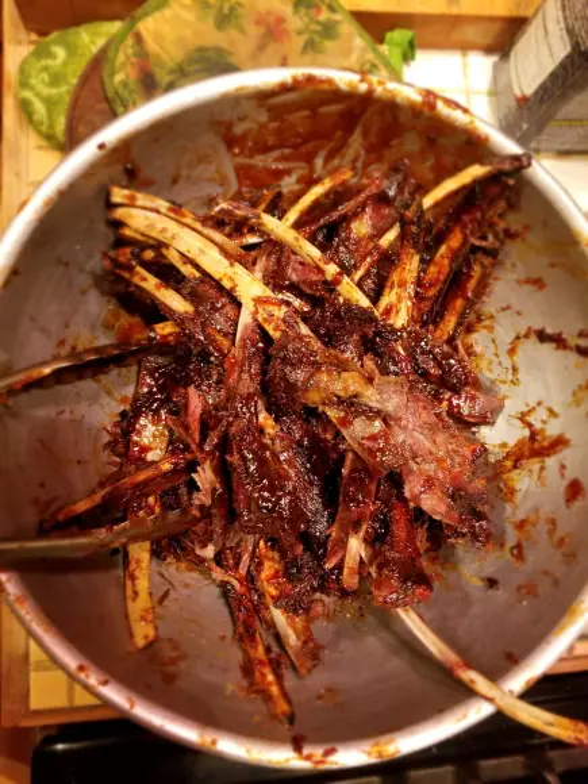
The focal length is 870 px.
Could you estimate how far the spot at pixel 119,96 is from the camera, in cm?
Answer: 72.6
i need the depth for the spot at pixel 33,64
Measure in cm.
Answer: 76.9
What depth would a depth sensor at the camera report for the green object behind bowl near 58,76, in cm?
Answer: 76.7
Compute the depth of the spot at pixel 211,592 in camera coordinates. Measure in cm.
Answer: 67.0
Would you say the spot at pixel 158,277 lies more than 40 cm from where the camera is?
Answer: Yep.
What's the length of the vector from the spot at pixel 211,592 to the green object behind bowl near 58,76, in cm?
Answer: 46.4
